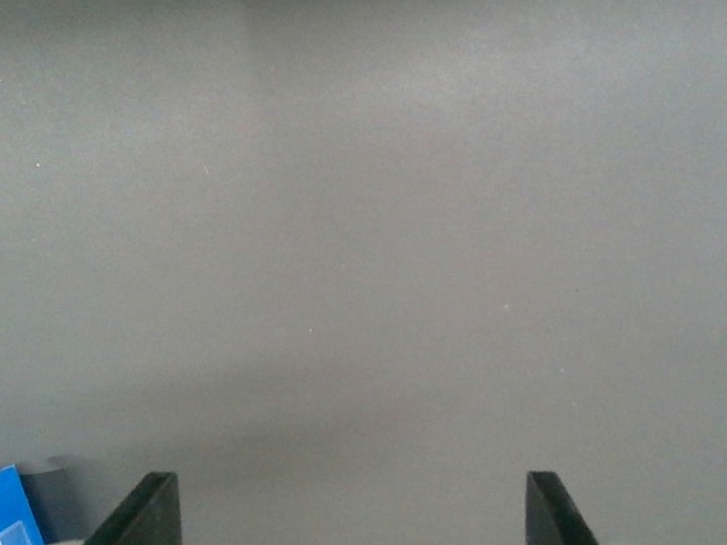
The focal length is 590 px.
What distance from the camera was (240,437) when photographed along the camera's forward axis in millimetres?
596

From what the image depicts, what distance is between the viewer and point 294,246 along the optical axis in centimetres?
56.2

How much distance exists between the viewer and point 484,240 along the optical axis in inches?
22.04

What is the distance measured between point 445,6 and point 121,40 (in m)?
0.289

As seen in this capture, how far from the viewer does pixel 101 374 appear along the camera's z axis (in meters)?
0.586

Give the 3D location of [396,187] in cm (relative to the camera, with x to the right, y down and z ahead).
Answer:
(3.1, -7.9, 55.2)

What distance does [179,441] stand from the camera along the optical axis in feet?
1.958

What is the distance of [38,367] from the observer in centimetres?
58.4

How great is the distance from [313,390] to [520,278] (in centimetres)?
22.9

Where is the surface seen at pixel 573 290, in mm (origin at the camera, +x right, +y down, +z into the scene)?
(204, 18, 567)

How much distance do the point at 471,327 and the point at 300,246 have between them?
0.600ft

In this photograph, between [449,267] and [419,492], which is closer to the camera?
[449,267]

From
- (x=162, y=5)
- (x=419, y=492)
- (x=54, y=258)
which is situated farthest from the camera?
(x=419, y=492)

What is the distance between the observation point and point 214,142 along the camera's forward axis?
0.547 meters

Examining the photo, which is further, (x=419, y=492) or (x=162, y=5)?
(x=419, y=492)

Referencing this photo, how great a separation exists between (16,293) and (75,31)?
0.823 feet

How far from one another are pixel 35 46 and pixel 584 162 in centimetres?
50.7

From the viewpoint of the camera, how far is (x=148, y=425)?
0.594 m

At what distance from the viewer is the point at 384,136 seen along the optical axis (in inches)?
21.43

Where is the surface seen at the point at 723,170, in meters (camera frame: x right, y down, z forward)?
(0.339, -0.096, 0.546)

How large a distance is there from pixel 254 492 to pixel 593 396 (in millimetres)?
359

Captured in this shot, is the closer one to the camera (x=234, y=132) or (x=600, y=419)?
(x=234, y=132)

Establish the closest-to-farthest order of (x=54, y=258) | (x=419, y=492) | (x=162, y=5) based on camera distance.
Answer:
(x=162, y=5) < (x=54, y=258) < (x=419, y=492)
